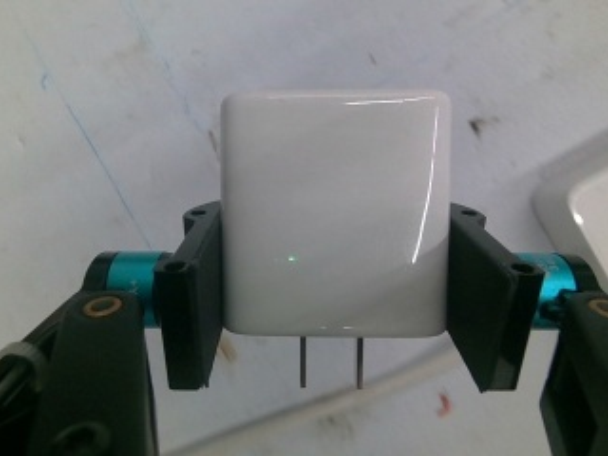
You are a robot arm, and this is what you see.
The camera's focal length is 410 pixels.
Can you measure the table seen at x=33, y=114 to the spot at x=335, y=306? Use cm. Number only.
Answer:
21.1
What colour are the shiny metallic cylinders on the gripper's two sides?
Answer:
Teal blue
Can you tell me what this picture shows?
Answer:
A black gripper with teal parts holds a glossy white square plug adapter with two prongs above a scuffed, marked white surface, with part of another white object at the right edge.
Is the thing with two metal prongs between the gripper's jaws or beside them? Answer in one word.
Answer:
Between
